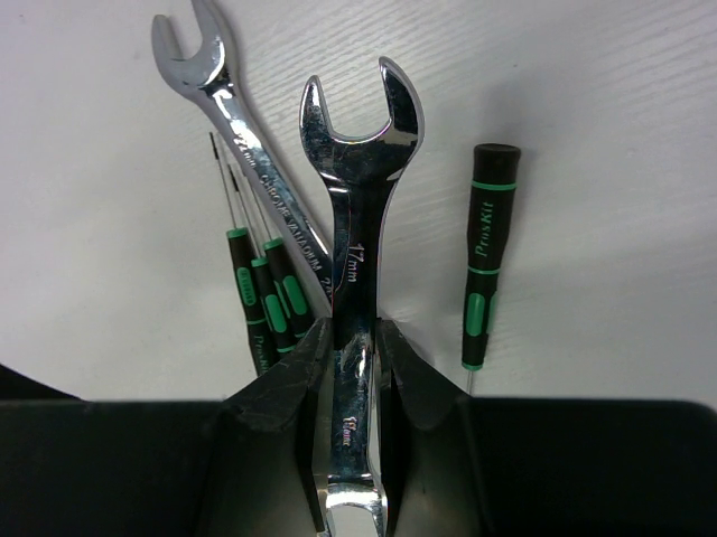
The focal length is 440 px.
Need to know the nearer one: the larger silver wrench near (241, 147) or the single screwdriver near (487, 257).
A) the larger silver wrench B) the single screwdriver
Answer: B)
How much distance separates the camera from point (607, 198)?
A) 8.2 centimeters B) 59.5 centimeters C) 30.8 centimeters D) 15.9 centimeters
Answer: D)
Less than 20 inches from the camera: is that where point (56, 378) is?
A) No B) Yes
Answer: B)
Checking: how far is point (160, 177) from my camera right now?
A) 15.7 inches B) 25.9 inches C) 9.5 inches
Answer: C)
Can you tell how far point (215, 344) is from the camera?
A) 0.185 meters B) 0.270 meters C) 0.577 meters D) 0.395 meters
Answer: B)
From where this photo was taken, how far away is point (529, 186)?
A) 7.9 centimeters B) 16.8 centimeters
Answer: B)
